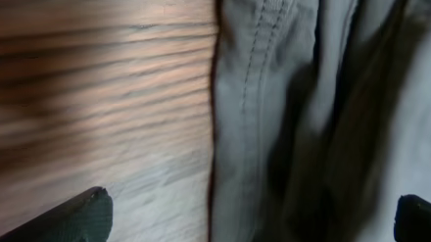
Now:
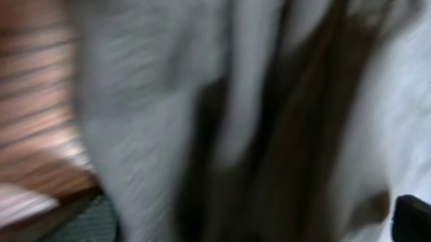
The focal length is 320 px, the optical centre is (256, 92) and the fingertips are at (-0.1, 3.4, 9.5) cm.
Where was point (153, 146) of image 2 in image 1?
[260, 107]
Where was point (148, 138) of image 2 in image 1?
[257, 101]
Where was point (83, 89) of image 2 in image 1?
[219, 66]
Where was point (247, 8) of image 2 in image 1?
[333, 12]
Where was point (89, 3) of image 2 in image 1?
[235, 6]
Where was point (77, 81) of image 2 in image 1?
[214, 61]
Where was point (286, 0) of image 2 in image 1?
[357, 9]
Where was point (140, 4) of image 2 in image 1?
[265, 7]
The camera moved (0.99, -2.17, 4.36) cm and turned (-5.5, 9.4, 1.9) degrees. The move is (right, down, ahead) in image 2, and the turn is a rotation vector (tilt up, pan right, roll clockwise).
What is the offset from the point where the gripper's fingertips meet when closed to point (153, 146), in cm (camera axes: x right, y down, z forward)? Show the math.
Same point in image 1: (260, 107)
Lens distortion: small
Corrected for the turn = (260, 107) rotated by (5.5, -9.4, -1.9) degrees = (207, 77)
Shift in y = 77 - 146 = -69 px
Pixels from centre = 77 - 92 = -15 px
Depth = (focal length * move down - pixels from centre * move ahead) / shift = (320 * (-2.17) - (-15) * 4.36) / (-69) = (-694.4 - (-65.4)) / (-69) = -629 / (-69) = 9.1 cm
Right of the camera = (x - centre x) * depth / focal length = (153 - 256) * 9.1 / 320 = -2.9 cm
Down from the camera = (y - centre y) * depth / focal length = (146 - 92) * 9.1 / 320 = 1.5 cm
From the fingertips = (right, down, depth) - fingertips = (-2.9, 1.5, 9.1) - (-0.1, 3.4, 9.5) = (-2.8, -1.9, -0.4) cm
Is that point where the fingertips would close? maybe
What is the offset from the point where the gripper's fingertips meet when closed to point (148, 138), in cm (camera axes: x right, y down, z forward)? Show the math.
Same point in image 1: (257, 101)
Lens distortion: small
Corrected for the turn = (257, 101) rotated by (5.5, -9.4, -1.9) degrees = (204, 71)
Shift in y = 71 - 138 = -67 px
Pixels from centre = 71 - 92 = -21 px
Depth = (focal length * move down - pixels from centre * move ahead) / shift = (320 * (-2.17) - (-21) * 4.36) / (-67) = (-694.4 - (-91.56)) / (-67) = -602.84 / (-67) = 9.0 cm
Right of the camera = (x - centre x) * depth / focal length = (148 - 256) * 9.0 / 320 = -3.0 cm
Down from the camera = (y - centre y) * depth / focal length = (138 - 92) * 9.0 / 320 = 1.3 cm
From the fingertips = (right, down, depth) - fingertips = (-3.0, 1.3, 9.0) - (-0.1, 3.4, 9.5) = (-2.9, -2.1, -0.5) cm
Is that point where the fingertips would close? no
